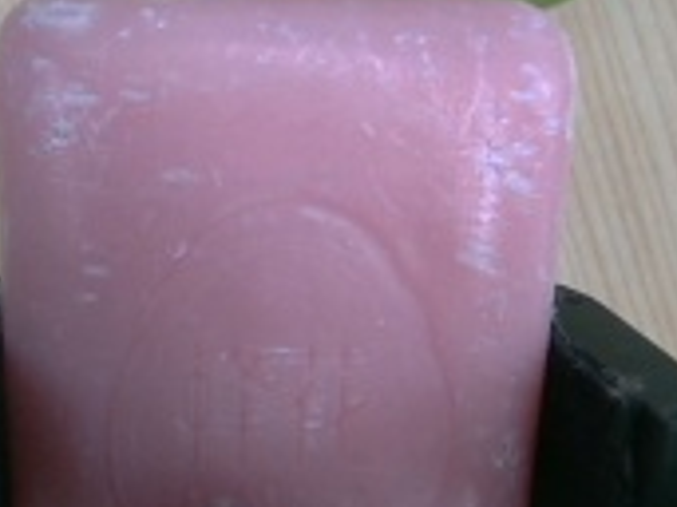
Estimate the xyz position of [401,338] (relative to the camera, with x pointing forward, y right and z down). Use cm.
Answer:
(6.8, 0.5, 0.7)

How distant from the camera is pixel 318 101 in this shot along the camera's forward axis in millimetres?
65

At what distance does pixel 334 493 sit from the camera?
7.1cm

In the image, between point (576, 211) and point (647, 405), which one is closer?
point (647, 405)

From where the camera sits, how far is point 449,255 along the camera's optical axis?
0.219ft

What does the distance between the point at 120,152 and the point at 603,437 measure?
4.6 centimetres

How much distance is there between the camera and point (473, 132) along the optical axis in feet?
0.214

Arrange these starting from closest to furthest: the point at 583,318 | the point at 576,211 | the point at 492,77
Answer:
the point at 492,77, the point at 583,318, the point at 576,211

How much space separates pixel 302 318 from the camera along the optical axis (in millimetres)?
67

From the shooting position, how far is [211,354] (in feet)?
0.222

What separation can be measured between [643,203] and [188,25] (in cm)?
15.8

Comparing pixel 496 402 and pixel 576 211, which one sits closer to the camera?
pixel 496 402

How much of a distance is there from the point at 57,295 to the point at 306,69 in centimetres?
2.6

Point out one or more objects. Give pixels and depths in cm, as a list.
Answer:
- pink soap bar (271,354): 6.8 cm

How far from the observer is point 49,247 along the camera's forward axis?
0.217 feet

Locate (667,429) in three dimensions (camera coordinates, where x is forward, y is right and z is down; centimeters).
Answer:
(7.0, 2.5, 1.4)

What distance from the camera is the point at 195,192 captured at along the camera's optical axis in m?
0.065
